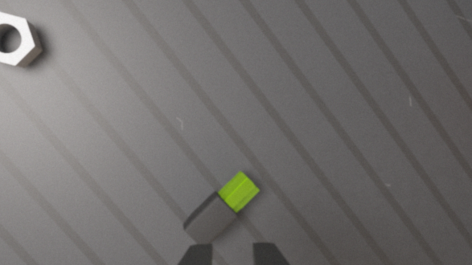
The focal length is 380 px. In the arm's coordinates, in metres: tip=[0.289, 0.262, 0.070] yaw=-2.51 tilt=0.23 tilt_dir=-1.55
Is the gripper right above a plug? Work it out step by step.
Plug: pixel (219, 209)
Where the gripper would land: (215, 210)
Error right in the picture ≈ 0.002 m
Error up in the picture ≈ 0.000 m
Picture right, in the arm's axes = (cos(yaw), sin(yaw)) = (cos(-2.51), sin(-2.51)) = (-0.807, -0.590)
Picture up, in the arm's axes = (-sin(yaw), cos(yaw)) = (0.590, -0.807)
Move = error right × picture right + error up × picture up = 0.002 × (-0.807, -0.590) + 0.000 × (0.590, -0.807) = (-0.002, -0.001) m
Target = tip + move = (0.289, 0.262) + (-0.002, -0.001) = (0.287, 0.261) m
Length of the move = √((-0.002)² + (-0.001)²) = 0.002 m
Lined up (within 0.02 m)? 0.002 < 0.02, so yes
